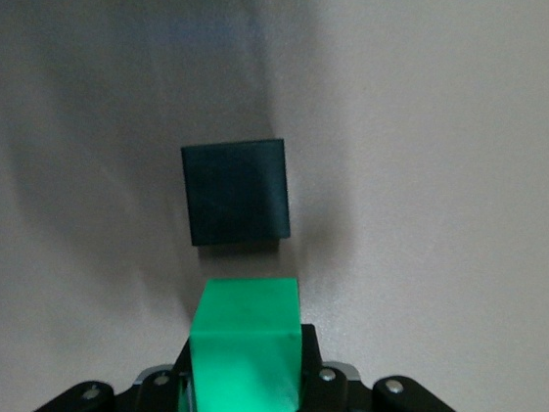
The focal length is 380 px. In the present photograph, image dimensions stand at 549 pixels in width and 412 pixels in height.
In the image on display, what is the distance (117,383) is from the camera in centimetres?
17.3

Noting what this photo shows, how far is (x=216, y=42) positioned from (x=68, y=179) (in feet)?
0.274

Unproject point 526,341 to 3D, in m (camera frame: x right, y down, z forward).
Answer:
(0.124, 0.067, 0.184)

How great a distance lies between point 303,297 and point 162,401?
3.27 inches

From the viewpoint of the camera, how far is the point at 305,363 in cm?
12.6

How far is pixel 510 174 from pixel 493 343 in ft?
0.272

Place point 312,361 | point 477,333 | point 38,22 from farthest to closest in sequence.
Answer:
1. point 477,333
2. point 38,22
3. point 312,361

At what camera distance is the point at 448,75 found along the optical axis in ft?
0.531

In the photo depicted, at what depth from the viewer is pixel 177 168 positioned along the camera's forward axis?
160mm

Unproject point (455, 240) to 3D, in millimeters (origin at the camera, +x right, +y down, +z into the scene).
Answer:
(84, 16, 173)

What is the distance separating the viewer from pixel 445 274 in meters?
0.175

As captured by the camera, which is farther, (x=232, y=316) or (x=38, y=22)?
(x=38, y=22)

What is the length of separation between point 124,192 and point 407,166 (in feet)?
0.403

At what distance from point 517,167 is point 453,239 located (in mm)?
43

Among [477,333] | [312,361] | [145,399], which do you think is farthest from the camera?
[477,333]

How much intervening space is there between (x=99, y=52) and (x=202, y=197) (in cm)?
7.8

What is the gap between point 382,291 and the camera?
0.175 meters

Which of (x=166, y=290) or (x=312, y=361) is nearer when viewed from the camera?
(x=312, y=361)

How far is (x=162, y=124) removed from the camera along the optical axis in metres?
0.157

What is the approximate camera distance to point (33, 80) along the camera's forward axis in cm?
15.2

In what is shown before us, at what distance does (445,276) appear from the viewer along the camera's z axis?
0.176 metres

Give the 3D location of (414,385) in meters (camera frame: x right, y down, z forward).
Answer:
(0.040, 0.052, 0.108)

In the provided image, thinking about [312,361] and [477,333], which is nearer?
[312,361]
